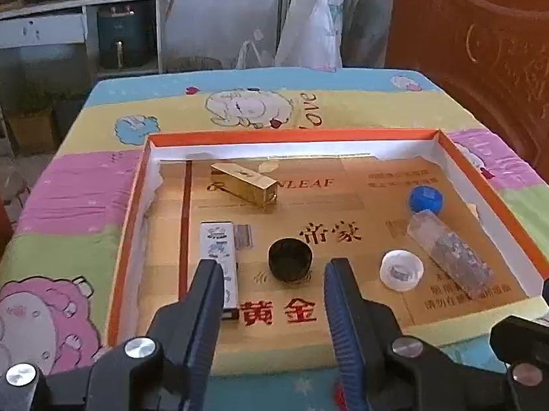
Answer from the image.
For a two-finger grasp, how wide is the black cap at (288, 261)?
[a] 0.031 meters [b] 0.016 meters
a
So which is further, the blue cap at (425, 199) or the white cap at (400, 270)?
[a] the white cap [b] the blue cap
b
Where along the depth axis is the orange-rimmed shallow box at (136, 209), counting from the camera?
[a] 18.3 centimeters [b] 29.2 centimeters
b
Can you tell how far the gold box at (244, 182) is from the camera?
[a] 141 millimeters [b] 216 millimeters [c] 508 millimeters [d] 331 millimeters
d
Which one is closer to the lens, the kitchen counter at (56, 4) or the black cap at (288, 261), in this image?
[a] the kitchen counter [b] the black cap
b
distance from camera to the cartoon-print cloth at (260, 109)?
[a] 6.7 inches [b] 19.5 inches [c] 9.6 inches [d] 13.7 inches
b
